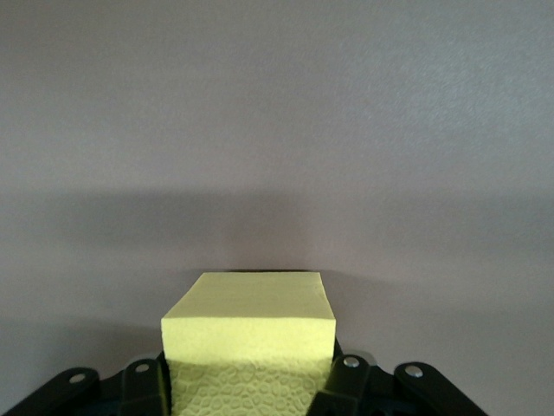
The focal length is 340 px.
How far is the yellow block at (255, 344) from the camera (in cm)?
11.7
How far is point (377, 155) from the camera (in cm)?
17.0
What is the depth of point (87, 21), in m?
0.171
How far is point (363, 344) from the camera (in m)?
0.186
